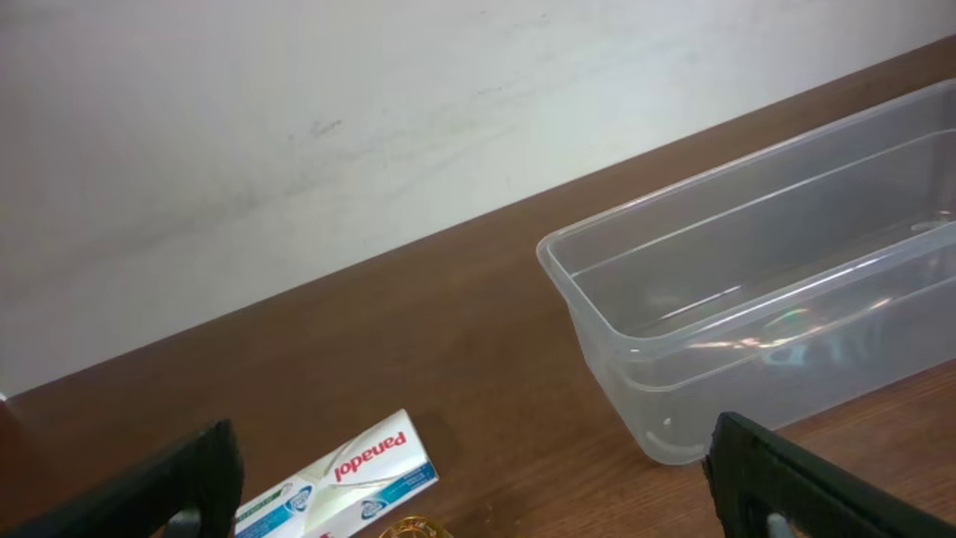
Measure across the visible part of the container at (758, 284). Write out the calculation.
True span ≈ 15.4 cm
Edges: (743, 159), (838, 403)
Span in the image = √((838 − 743)² + (403 − 159)²) = 262 px
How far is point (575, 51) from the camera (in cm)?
56.9
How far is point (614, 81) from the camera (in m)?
0.594
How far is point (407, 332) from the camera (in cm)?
45.7
